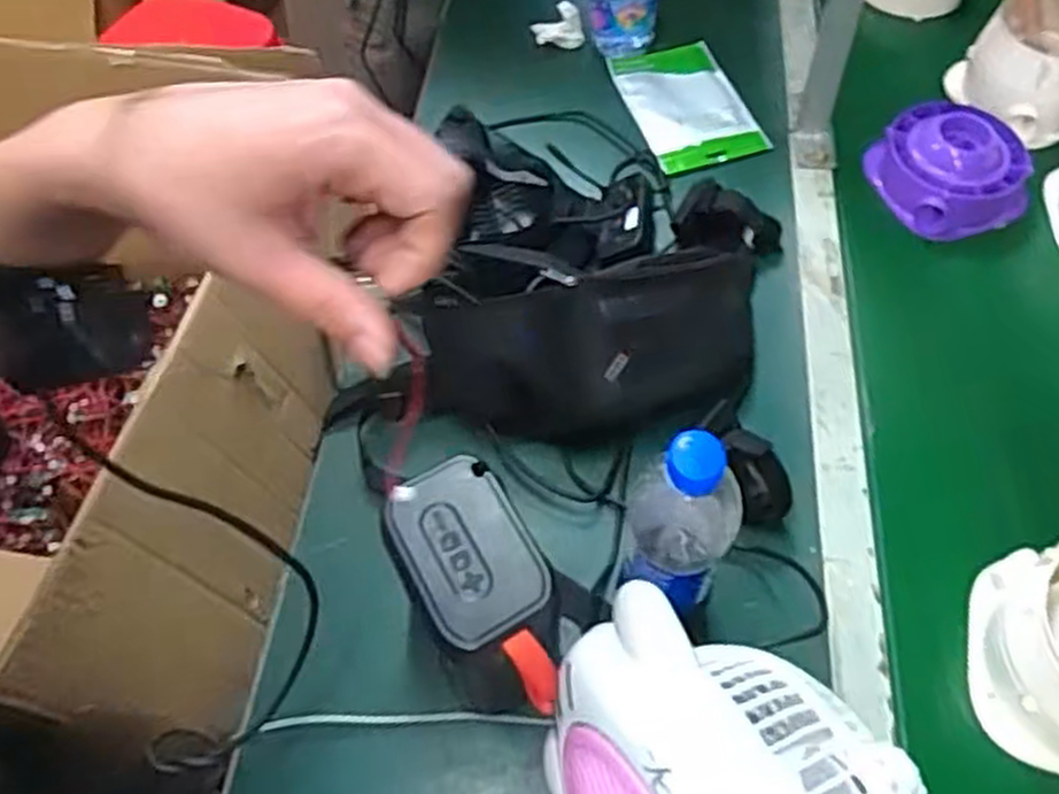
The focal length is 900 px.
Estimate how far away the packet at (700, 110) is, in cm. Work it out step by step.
Edge pixels: (608, 63), (771, 148)
Real size: about 19.7 cm
Size in the image = sqrt((771 - 608)^2 + (148 - 63)^2) = 184 px
Depth = focal length * real size / size in the image = 900 * 19.7 / 184 = 96.4 cm
